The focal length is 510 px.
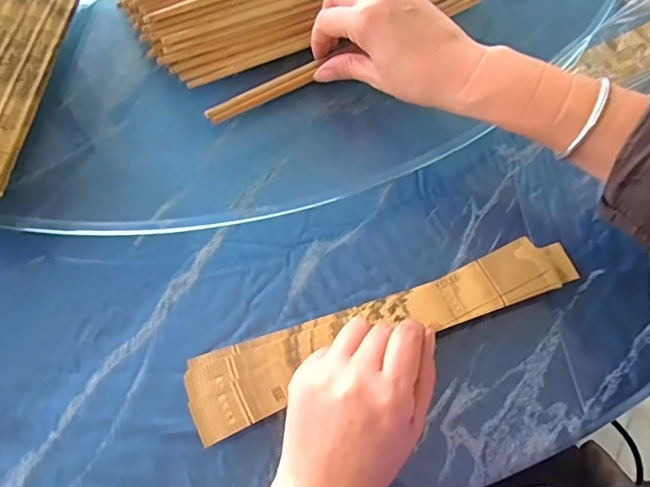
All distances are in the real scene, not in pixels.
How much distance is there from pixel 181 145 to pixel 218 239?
0.092 meters

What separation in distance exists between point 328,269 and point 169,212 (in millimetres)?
130

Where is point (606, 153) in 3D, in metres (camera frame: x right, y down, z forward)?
(0.176, -0.056, 0.321)

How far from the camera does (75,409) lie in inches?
13.49

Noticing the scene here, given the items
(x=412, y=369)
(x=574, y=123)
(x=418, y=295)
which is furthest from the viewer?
(x=418, y=295)

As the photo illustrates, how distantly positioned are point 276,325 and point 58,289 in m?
0.162

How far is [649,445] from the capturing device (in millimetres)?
1000

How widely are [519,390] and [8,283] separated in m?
0.374

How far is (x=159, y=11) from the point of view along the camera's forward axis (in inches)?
15.73

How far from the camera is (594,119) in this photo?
31.8 centimetres

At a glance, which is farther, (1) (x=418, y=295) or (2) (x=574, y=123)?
(1) (x=418, y=295)

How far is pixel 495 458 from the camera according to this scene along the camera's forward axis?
0.333 metres

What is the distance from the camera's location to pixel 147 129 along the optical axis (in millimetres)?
426

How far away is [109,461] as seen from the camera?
12.96 inches

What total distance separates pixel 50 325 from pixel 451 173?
32.4cm

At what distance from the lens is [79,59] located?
423mm

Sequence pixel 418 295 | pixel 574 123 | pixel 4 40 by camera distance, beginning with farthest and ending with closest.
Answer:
pixel 4 40
pixel 418 295
pixel 574 123

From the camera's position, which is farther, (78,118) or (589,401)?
(78,118)

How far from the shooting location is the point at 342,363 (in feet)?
0.921

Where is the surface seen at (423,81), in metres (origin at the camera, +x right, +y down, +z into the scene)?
(0.067, -0.111, 0.349)

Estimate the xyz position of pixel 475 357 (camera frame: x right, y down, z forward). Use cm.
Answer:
(10.9, 8.3, 36.9)

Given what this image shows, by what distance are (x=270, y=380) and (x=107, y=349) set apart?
0.395ft

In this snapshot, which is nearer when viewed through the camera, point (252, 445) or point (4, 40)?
point (252, 445)
